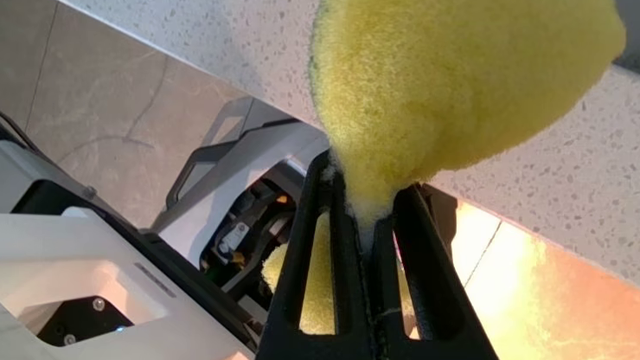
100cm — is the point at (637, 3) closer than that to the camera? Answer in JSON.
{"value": true}

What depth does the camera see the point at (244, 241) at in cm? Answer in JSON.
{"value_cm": 112.9}

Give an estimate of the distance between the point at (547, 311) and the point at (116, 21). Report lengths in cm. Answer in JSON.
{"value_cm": 105.2}

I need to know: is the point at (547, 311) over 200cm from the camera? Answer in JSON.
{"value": false}

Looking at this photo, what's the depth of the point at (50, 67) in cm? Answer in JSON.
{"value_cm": 149.8}

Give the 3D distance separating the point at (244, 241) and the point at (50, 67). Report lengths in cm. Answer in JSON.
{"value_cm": 81.1}

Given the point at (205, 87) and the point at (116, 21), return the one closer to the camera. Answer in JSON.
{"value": "point at (116, 21)"}

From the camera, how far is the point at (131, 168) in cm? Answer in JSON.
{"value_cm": 145.2}

